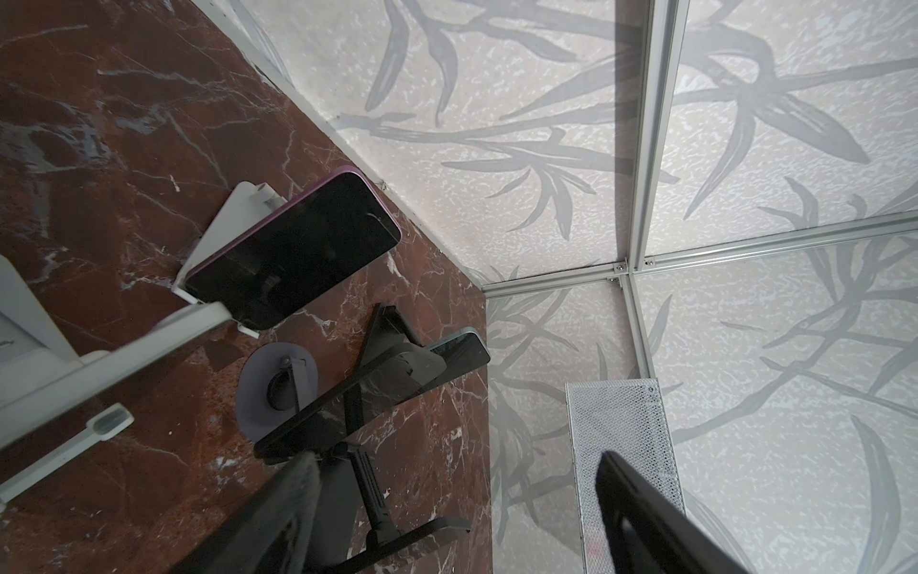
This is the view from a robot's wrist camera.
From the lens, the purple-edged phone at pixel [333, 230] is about 9.2 inches away.
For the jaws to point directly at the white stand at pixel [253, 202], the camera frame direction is up.
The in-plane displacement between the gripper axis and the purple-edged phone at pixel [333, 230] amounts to 3.4 inches left and 0.7 inches up.
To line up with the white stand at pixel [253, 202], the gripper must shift left.
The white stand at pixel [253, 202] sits 11.4 inches from the camera.
